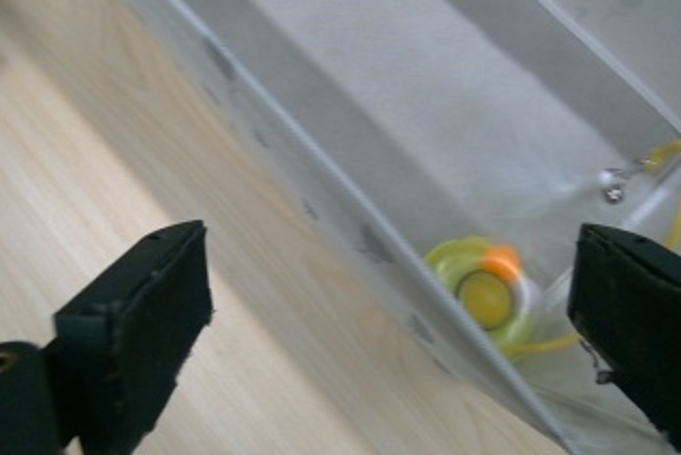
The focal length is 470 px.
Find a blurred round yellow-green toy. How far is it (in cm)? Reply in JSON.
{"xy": [481, 287], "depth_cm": 29.9}
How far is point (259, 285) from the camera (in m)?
0.355
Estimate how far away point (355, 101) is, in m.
0.376
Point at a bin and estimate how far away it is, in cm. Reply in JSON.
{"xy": [494, 80], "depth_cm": 37.8}
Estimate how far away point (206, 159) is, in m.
0.375
